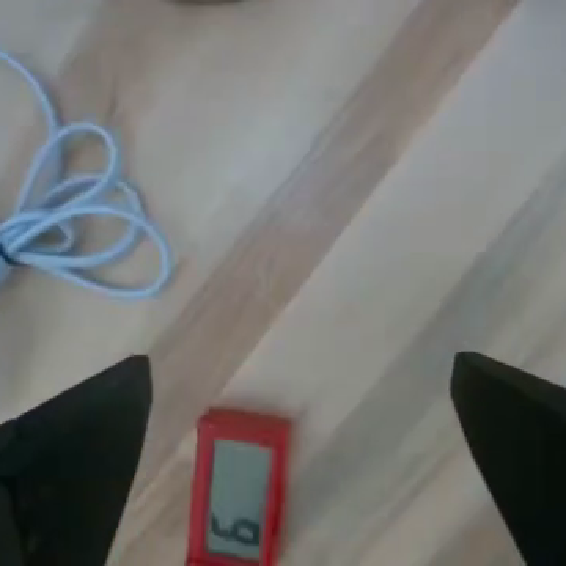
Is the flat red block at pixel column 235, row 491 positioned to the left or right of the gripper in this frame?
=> Left.
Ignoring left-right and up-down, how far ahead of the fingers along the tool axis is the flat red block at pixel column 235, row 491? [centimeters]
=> Something like 6.1 centimetres.
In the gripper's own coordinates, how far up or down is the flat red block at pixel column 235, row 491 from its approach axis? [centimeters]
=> That's 8.5 centimetres down, gripper frame.
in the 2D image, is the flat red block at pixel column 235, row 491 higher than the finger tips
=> No.
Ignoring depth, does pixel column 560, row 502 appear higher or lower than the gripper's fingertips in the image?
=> Pixel column 560, row 502 is lower in the image.
